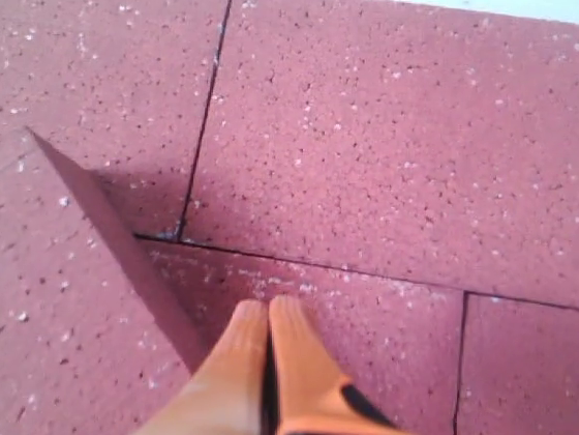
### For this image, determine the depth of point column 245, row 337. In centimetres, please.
9.5 cm

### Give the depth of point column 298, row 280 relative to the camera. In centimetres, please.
19.6 cm

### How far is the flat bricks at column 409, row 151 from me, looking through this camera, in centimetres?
20.6 cm

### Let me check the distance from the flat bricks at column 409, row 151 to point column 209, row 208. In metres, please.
0.084 m

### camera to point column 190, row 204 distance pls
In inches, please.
7.9 in

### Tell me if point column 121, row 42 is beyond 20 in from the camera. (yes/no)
no

